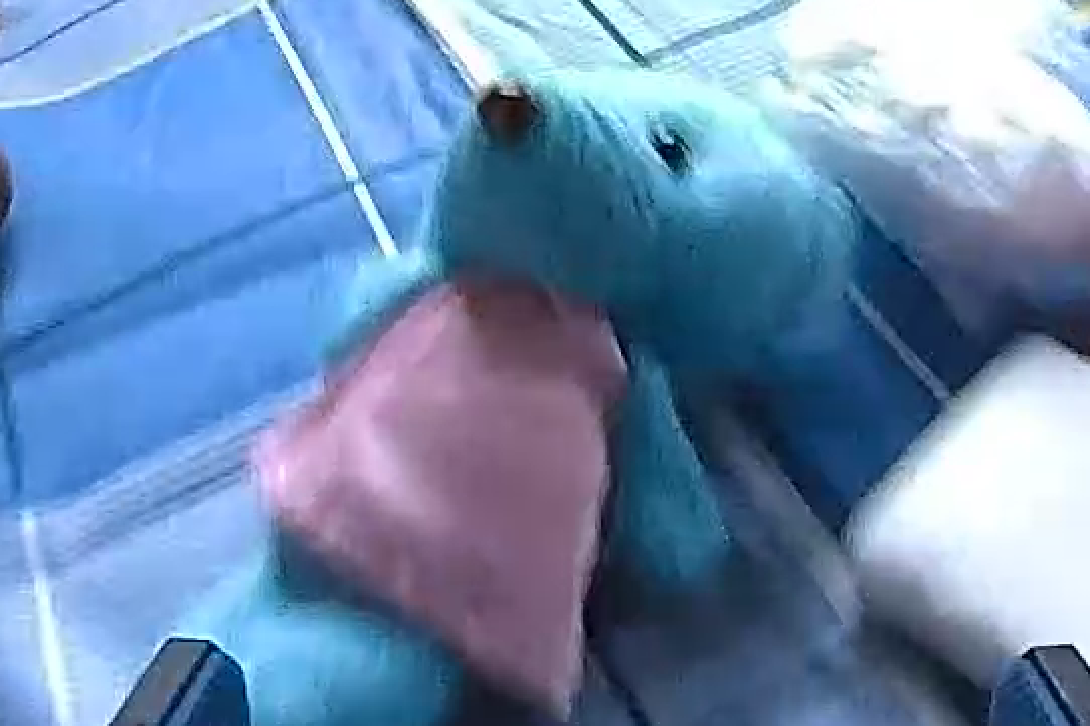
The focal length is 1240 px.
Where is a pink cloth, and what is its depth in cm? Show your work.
Position in the image: (443, 477)
Edges: (392, 610), (600, 314)
Apparent size = √((600 − 392)² + (610 − 314)²) = 362 px
Actual size ≈ 5.8 cm
Distance = focal length × actual size ÷ apparent size = 1240 × 5.8 ÷ 362 = 19.9 cm
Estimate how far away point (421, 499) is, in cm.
18.9
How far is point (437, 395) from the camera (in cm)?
19.6
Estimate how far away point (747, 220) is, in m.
0.20
